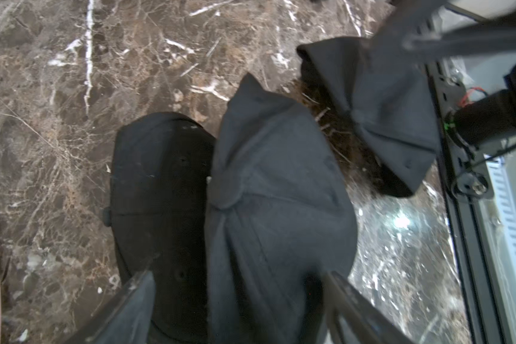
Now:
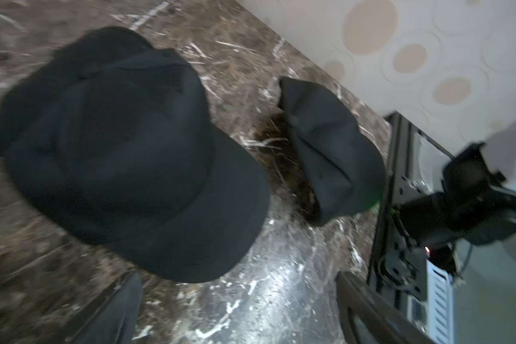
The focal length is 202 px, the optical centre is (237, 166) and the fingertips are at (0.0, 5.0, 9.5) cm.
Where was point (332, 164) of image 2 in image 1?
[414, 146]
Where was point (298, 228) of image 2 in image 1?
[382, 201]
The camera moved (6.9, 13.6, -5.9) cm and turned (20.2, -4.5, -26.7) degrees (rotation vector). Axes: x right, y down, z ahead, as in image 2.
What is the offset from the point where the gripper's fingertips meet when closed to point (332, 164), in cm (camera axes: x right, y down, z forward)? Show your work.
Match in image 1: (414, 146)
Lens distortion: small
With the camera's turn undone = (414, 146) rotated by (-20.2, 4.5, 26.7) degrees = (436, 321)
Disparity in y = 321 - 164 = 157 px
Pixels from centre = 321 - 166 = 155 px
Depth = (focal length * move down - pixels from centre * move ahead) / disparity = (202 * 13.6 - 155 * (-5.9)) / 157 = (2747.2 - (-914.5)) / 157 = 3661.7 / 157 = 23.3 cm
Right of the camera = (x - centre x) * depth / focal length = (332 - 237) * 23.3 / 202 = 11.0 cm
Down from the camera = (y - centre y) * depth / focal length = (164 - 166) * 23.3 / 202 = -0.2 cm
From the fingertips = (right, down, depth) - fingertips = (11.0, -0.2, 23.3) - (0.0, 5.0, 9.5) = (11.0, -5.2, 13.8) cm
If I closed now, would that point be between the fingertips? no
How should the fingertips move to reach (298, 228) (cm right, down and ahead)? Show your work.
Match in image 1: (382, 201)
Lens distortion: small
With the camera's turn undone = (382, 201) rotated by (-20.2, 4.5, 26.7) degrees = (382, 376)
Disparity in y = 376 - 228 = 148 px
Pixels from centre = 376 - 166 = 210 px
Depth = (focal length * move down - pixels from centre * move ahead) / disparity = (202 * 13.6 - 210 * (-5.9)) / 148 = (2747.2 - (-1239)) / 148 = 3986.2 / 148 = 26.9 cm
Right of the camera ≈ 8.2 cm
Down from the camera ≈ 7.8 cm
From the fingertips = (right, down, depth) - fingertips = (8.2, 7.8, 26.9) - (0.0, 5.0, 9.5) = (8.2, 2.8, 17.4) cm
If I closed now, would that point be between the fingertips? no
